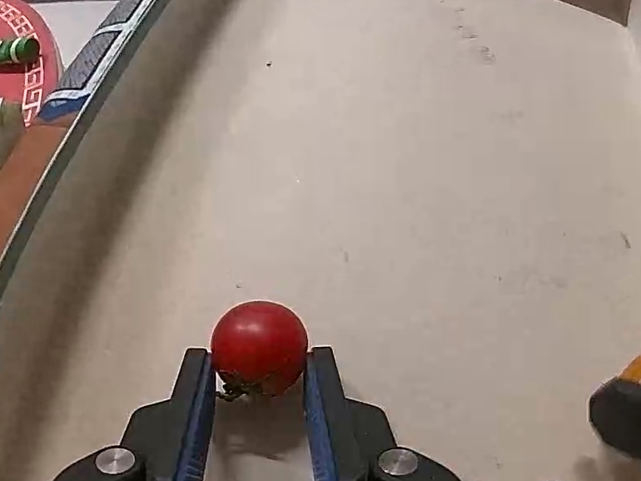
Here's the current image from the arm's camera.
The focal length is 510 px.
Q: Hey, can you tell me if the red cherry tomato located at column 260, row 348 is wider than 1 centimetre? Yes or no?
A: Yes
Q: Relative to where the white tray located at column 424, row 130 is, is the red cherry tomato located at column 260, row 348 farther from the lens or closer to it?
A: Closer
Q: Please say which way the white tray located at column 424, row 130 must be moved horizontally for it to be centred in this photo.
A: Left
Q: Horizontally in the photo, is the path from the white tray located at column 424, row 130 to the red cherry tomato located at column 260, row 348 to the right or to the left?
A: Left
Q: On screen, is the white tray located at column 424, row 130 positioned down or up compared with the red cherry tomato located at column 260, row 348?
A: Up
